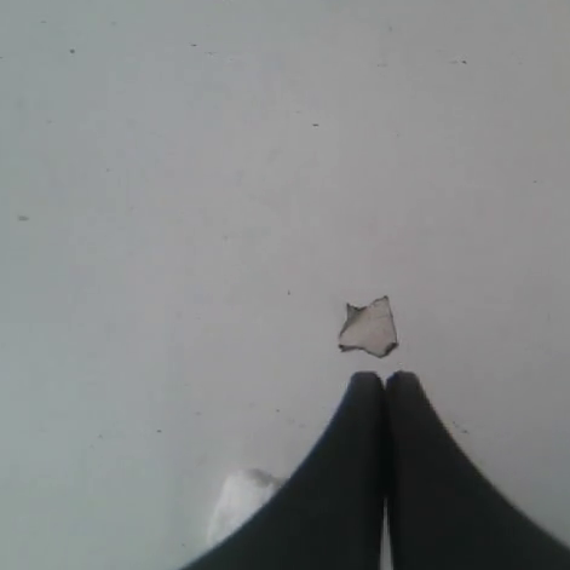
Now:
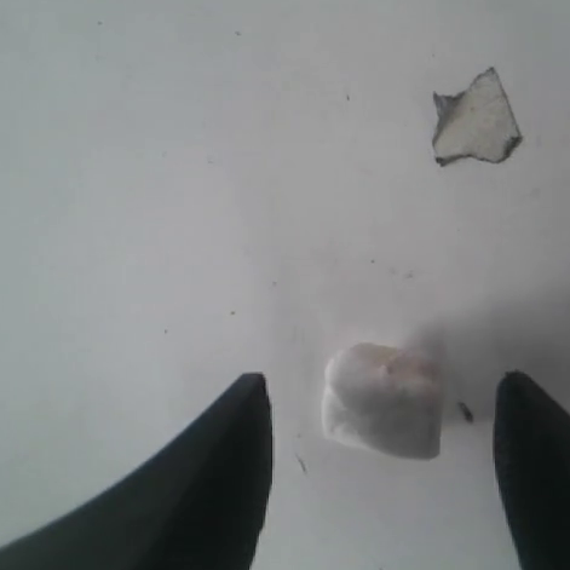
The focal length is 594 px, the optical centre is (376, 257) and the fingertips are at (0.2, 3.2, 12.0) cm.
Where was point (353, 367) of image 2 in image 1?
[249, 480]
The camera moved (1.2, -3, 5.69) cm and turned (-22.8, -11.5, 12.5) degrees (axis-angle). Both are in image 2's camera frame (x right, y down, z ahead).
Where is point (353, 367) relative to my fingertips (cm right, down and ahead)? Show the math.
Match in image 1: (249, 480)
Lens distortion: small
Without the rotation = (249, 480) rotated by (22.8, 11.5, -12.5) degrees = (397, 241)
Shift in y = 241 - 367 = -126 px
Pixels from centre = 241 - 257 = -16 px
Depth = (focal length · move down - pixels from centre · move ahead) / shift = (594 · (-3) - (-16) · 5.69) / (-126) = (-1782 - (-91.04)) / (-126) = -1690.96 / (-126) = 13.4 cm
Right of the camera = (x - centre x) · depth / focal length = (353 - 376) · 13.4 / 594 = -0.5 cm
Down from the camera = (y - centre y) · depth / focal length = (367 - 257) · 13.4 / 594 = 2.5 cm
From the fingertips = (right, down, depth) - fingertips = (-0.5, 2.5, 13.4) - (0.2, 3.2, 12.0) = (-0.7, -0.7, 1.4) cm
Is that point where the fingertips would close? no
